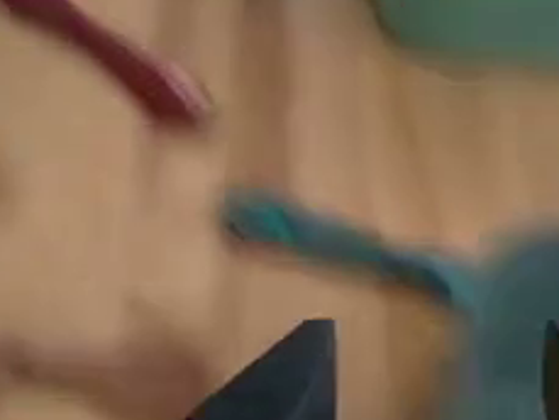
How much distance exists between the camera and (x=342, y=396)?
379mm

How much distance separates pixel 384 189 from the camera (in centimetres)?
45.5

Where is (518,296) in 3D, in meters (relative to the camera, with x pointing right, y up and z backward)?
(0.099, -0.036, -0.316)

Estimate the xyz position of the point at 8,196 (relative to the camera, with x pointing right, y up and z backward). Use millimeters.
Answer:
(-131, 7, -406)

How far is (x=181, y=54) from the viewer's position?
0.48 meters

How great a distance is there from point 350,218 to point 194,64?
13.4 cm

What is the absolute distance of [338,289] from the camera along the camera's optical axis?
1.350 ft

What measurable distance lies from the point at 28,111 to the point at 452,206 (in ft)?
0.79

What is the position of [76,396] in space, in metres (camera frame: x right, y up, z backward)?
(-0.087, -0.081, -0.356)

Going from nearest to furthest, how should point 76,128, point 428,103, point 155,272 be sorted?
point 155,272 → point 76,128 → point 428,103

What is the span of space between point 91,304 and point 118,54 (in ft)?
0.51

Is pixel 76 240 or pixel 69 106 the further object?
pixel 69 106

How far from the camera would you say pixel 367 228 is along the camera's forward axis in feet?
1.43

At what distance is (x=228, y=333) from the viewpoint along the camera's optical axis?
38.7cm

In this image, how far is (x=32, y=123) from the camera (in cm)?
43.3

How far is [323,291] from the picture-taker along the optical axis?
0.41 metres

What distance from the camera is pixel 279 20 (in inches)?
20.28

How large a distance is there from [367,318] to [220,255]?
3.22 inches

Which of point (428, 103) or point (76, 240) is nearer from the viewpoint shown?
point (76, 240)

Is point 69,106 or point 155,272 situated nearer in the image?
point 155,272

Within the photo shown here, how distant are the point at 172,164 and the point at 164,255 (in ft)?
0.18

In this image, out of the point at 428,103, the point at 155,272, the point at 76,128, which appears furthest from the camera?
the point at 428,103

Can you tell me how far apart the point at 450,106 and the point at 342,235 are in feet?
0.45
